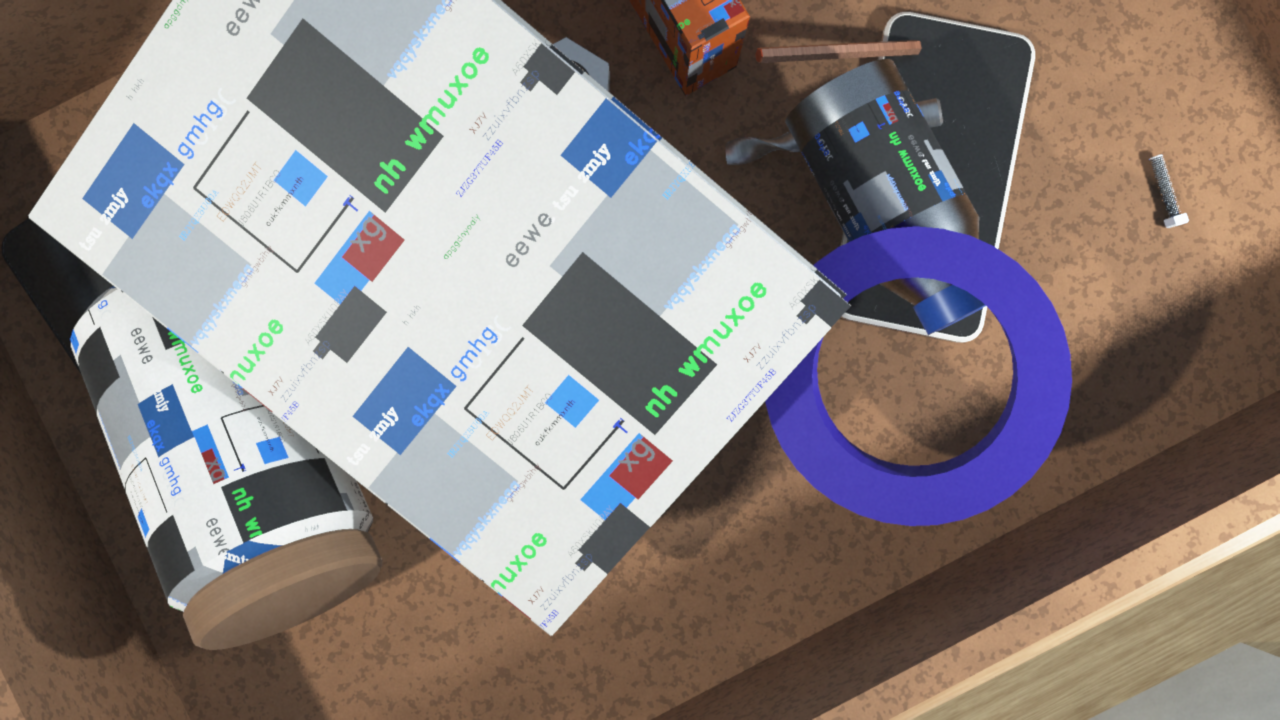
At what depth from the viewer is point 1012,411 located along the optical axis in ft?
1.48

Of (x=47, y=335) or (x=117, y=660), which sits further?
(x=47, y=335)

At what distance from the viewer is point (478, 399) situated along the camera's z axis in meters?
0.44

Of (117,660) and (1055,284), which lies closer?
(117,660)

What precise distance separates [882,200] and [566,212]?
0.442ft

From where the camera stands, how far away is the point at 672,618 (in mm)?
546

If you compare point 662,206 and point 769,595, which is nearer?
point 662,206

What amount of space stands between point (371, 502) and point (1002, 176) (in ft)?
1.06

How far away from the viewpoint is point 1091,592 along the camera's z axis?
430 millimetres

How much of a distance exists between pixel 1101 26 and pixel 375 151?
34.3 cm

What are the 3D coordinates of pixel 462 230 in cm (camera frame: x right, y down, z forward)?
(-6.3, -4.6, 42.8)

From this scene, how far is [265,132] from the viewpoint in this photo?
0.43 m

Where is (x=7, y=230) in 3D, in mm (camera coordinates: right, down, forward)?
(-291, -60, 555)

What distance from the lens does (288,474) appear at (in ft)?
1.48

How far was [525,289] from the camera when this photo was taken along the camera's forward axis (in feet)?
1.41

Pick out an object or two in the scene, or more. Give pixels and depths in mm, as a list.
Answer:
- book [442, 268]: 432 mm

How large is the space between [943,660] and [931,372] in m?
0.16

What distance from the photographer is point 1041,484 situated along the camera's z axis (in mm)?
548
